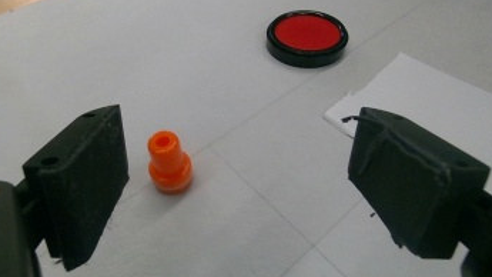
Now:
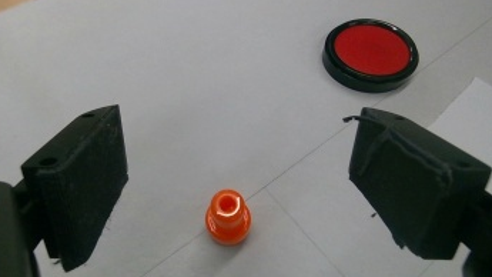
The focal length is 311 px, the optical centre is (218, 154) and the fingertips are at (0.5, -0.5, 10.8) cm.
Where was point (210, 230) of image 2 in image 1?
[152, 177]
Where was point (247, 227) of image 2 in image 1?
[188, 172]
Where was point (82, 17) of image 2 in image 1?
[52, 23]
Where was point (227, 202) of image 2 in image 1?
[163, 140]
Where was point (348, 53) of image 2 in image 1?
[287, 37]
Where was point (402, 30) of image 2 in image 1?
[333, 16]
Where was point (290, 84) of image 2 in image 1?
[236, 65]
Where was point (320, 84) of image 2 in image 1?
[263, 64]
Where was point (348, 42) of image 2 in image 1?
[287, 28]
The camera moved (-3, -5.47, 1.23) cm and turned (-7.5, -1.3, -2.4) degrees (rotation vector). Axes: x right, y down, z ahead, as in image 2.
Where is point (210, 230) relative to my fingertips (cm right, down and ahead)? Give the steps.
Match in image 1: (152, 177)
Lens distortion: small
Corrected for the turn = (152, 177) rotated by (7.5, 1.3, 2.4) degrees = (159, 134)
Disparity in y = 134 - 230 = -96 px
Pixels from centre = 134 - 154 = -20 px
Depth = (focal length * move down - pixels from centre * move ahead) / disparity = (311 * (-5.47) - (-20) * 1.23) / (-96) = (-1701.17 - (-24.6)) / (-96) = -1676.57 / (-96) = 17.5 cm
Right of the camera = (x - centre x) * depth / focal length = (210 - 218) * 17.5 / 311 = -0.5 cm
Down from the camera = (y - centre y) * depth / focal length = (230 - 154) * 17.5 / 311 = 4.3 cm
Offset = (right, down, depth) - fingertips = (-0.5, 4.3, 17.5) - (0.5, -0.5, 10.8) = (-1.0, 4.8, 6.7) cm
Would the fingertips close on that exact spot? no
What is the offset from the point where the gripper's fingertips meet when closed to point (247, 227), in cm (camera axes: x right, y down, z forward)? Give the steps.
Match in image 1: (188, 172)
Lens distortion: small
Corrected for the turn = (188, 172) rotated by (7.5, 1.3, 2.4) degrees = (195, 130)
Disparity in y = 130 - 227 = -97 px
Pixels from centre = 130 - 154 = -24 px
Depth = (focal length * move down - pixels from centre * move ahead) / disparity = (311 * (-5.47) - (-24) * 1.23) / (-97) = (-1701.17 - (-29.52)) / (-97) = -1671.65 / (-97) = 17.2 cm
Right of the camera = (x - centre x) * depth / focal length = (247 - 218) * 17.2 / 311 = 1.6 cm
Down from the camera = (y - centre y) * depth / focal length = (227 - 154) * 17.2 / 311 = 4.0 cm
Offset = (right, down, depth) - fingertips = (1.6, 4.0, 17.2) - (0.5, -0.5, 10.8) = (1.1, 4.5, 6.4) cm
Would the fingertips close on that exact spot? no
